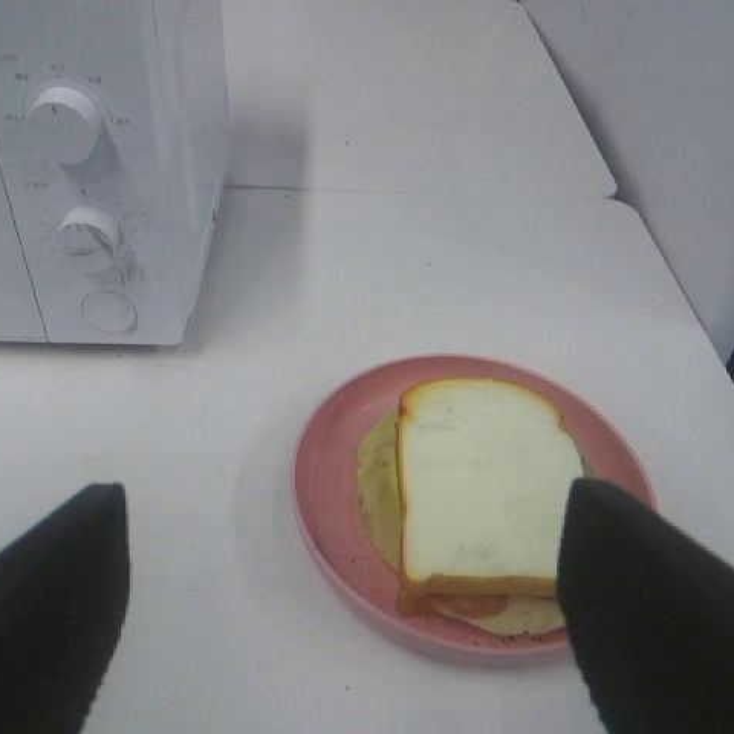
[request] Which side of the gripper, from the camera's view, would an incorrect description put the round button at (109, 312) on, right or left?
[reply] right
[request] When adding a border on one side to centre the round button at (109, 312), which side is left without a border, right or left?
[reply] right
